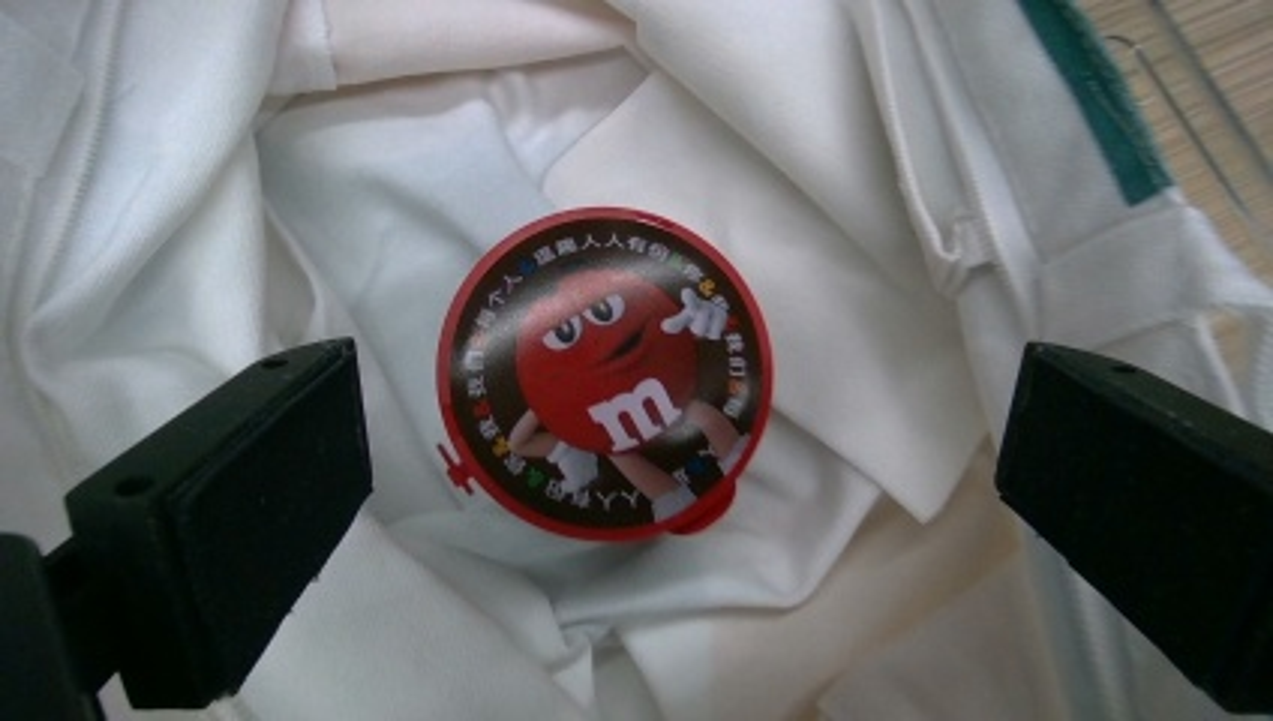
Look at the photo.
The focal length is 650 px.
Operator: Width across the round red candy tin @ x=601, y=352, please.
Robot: 0.063 meters
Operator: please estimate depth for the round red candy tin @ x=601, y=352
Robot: 0.122 meters
